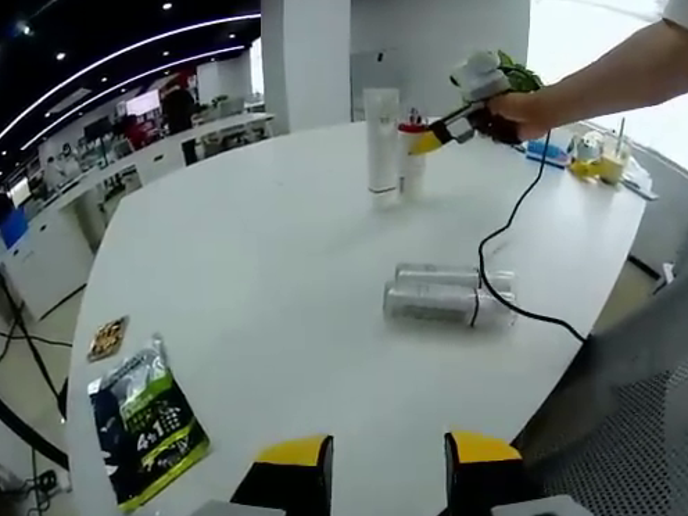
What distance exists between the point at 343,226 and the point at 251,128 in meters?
3.636

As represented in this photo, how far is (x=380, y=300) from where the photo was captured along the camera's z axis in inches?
11.17

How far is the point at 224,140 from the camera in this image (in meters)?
3.798

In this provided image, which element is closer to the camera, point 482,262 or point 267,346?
point 267,346

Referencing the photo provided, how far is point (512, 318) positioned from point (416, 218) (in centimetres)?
22.1

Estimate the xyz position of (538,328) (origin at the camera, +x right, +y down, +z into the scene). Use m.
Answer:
(0.187, 0.063, 0.232)

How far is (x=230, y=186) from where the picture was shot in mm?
625

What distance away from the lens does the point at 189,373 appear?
0.727ft

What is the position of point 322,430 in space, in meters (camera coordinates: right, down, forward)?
(-0.018, 0.118, 0.177)

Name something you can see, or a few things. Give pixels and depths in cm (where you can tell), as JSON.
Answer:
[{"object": "black cable", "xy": [482, 262]}, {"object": "grey mesh chair", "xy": [684, 422]}, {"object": "tall white tube", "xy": [382, 143], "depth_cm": 39.2}, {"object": "green packet", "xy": [147, 422], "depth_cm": 17.7}, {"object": "small card", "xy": [107, 339]}, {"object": "red bottle", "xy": [411, 158], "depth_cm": 42.2}]

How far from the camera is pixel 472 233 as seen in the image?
38.1cm

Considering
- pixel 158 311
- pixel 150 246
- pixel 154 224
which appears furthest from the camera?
pixel 154 224

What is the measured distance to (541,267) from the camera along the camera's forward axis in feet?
1.020

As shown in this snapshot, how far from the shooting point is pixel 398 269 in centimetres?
28.9

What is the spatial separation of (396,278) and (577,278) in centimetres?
24.5

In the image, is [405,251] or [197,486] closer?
[197,486]

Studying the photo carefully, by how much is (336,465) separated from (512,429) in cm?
12.8

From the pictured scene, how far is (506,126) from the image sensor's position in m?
0.352
